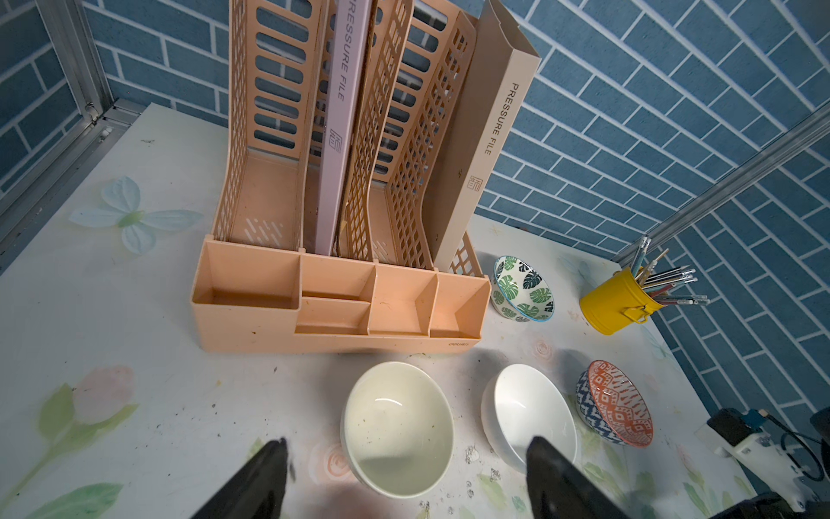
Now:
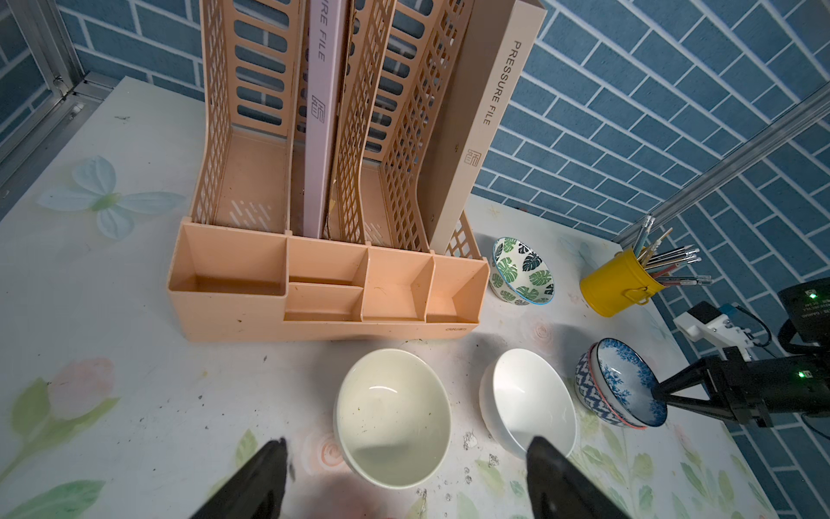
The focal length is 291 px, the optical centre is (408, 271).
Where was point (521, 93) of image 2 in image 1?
[521, 120]
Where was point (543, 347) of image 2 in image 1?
[543, 363]
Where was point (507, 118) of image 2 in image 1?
[508, 143]
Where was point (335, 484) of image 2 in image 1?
[340, 494]
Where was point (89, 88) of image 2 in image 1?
[117, 114]
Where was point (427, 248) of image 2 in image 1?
[431, 266]
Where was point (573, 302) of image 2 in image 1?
[573, 320]
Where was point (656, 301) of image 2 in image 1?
[656, 320]
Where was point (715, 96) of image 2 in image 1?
[705, 125]
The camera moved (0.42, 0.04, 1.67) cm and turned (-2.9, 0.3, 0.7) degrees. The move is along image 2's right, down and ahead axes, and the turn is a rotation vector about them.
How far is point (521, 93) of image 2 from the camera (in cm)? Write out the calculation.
Match in image 1: (521, 120)
Lens distortion: small, but non-square pixels can throw off triangulation
Depth ~ 50.1 cm
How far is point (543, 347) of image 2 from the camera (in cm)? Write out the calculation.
Match in image 1: (543, 363)
Lens distortion: small
With the camera's turn undone = (543, 363) rotated by (2.9, -0.3, -0.7) degrees = (540, 345)
Parallax in x = 540 - 543 = -3 px, too small to triangulate
Depth ~ 47.4 cm
